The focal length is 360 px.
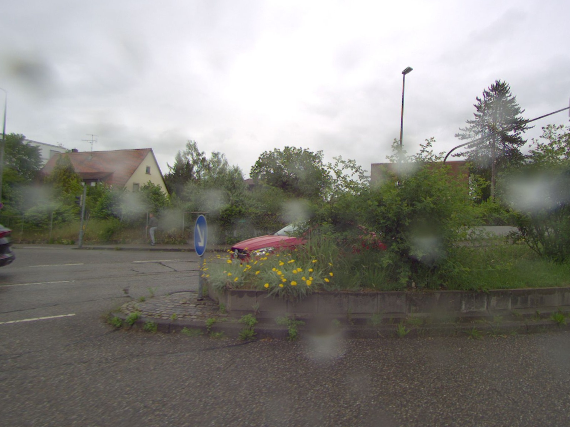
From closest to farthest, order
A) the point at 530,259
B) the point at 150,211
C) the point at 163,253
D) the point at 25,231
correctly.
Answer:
the point at 530,259, the point at 25,231, the point at 163,253, the point at 150,211

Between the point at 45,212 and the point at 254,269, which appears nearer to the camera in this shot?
the point at 254,269

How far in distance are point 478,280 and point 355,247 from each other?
1.87m

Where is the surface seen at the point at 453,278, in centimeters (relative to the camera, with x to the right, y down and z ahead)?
(243, 90, 528)

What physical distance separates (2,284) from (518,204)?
10673 mm

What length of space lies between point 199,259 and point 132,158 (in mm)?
45705

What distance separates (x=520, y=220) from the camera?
726 cm

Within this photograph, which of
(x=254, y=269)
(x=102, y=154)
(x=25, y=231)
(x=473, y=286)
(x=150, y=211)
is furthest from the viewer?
(x=102, y=154)

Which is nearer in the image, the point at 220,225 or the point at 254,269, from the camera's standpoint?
the point at 254,269

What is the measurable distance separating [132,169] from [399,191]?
44.7 m

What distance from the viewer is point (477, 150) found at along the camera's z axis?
49.8 metres

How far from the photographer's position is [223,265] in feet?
17.7

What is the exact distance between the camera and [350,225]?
6.55 meters

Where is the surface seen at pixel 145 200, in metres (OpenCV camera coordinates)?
(-8.33, -0.74, 21.73)

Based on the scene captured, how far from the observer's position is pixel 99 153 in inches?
1982

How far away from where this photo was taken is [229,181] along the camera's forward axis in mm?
21174

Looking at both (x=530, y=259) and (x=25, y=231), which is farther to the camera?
(x=25, y=231)

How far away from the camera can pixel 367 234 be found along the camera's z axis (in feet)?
19.3

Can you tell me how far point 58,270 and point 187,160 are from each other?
60631mm

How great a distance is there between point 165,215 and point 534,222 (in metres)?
19.2

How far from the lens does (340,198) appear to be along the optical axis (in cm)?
584

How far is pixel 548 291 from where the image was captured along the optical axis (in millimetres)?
5498

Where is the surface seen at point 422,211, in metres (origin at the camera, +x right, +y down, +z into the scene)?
(1.97, -0.03, 5.26)
